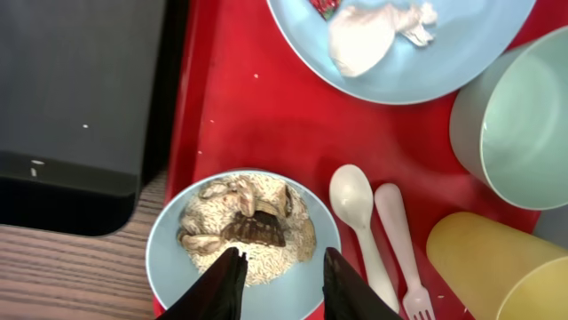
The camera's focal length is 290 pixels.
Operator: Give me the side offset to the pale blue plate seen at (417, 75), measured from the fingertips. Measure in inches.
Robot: right 3.7 inches
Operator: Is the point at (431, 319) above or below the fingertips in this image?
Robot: below
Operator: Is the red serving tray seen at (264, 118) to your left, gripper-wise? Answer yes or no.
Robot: yes
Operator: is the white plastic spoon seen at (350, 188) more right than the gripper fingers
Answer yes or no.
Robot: yes
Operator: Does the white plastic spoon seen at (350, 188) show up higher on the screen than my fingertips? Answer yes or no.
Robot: yes
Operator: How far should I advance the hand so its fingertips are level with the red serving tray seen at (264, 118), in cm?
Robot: 12.6 centimeters
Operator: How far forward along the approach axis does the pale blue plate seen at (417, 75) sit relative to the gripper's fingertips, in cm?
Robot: 14.0 centimeters
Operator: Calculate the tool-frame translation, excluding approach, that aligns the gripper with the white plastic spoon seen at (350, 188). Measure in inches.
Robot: right 1.9 inches, then down 1.6 inches
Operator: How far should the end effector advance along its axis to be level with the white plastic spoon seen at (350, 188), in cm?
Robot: 11.5 centimeters
